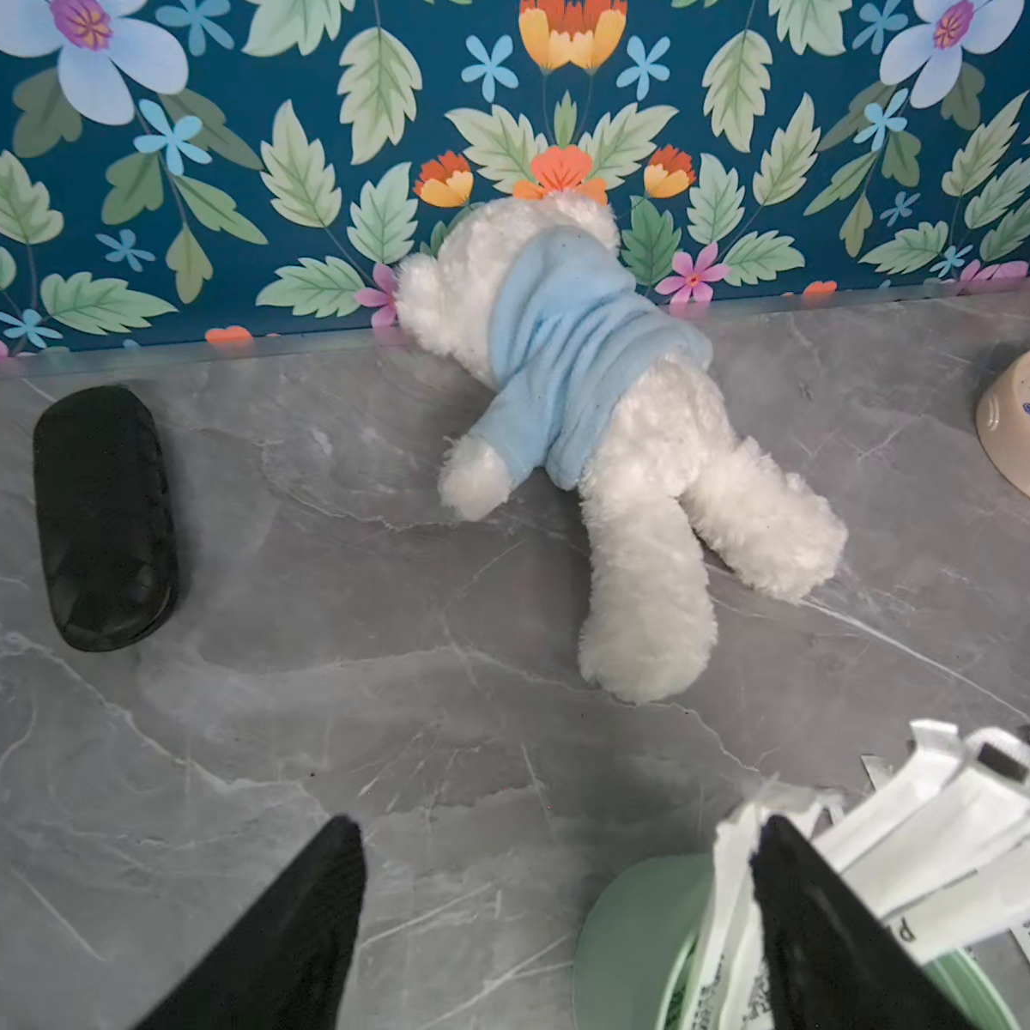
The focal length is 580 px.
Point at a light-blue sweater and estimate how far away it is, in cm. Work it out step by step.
Location: (580, 334)
Edge pixels: (477, 432), (634, 289)
Size in pixels = sqrt((634 - 477)^2 + (432 - 289)^2) = 212 px
Actual size: about 11.7 cm
Distance = focal length * actual size / size in pixels = 580 * 11.7 / 212 = 32.0 cm
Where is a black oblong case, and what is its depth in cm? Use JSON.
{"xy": [99, 466], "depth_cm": 33.3}
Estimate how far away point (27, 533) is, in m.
0.347
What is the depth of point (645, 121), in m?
0.367
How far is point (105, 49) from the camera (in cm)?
28.9
